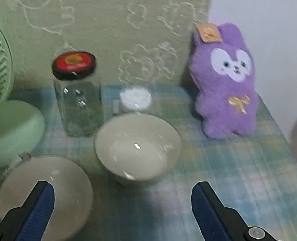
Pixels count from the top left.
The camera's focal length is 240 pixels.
Input: How far is the small white cup near (135, 98) to the spot at (100, 228)?
Output: Approx. 21.3 cm.
Input: I want the depth gap: how far behind the red lid near (75, 64) is the small white cup near (135, 98)?
Output: Approx. 5.7 cm.
Input: What's the additional depth of the purple plush rabbit near (227, 84) compared with the spot at (206, 203)?
Output: Approx. 30.2 cm.
Input: Find out if the spot at (100, 228) is farther than 70 cm from the camera
Write 1 for yes and 0 for no.
Output: 0
Input: depth from camera for the spot at (276, 188)
Output: Approx. 36.4 cm.
Input: How much farther away does the spot at (204, 113) sit than the spot at (76, 71)?
Output: Approx. 10.5 cm.
Input: Based on this photo, what's the distance between the purple plush rabbit near (227, 84) and the red lid near (75, 64)?
Output: Approx. 26.0 cm.
Input: Is it more than 70 cm from the camera to the spot at (261, 218)? Write 1 for yes and 0 for no.
Output: 0
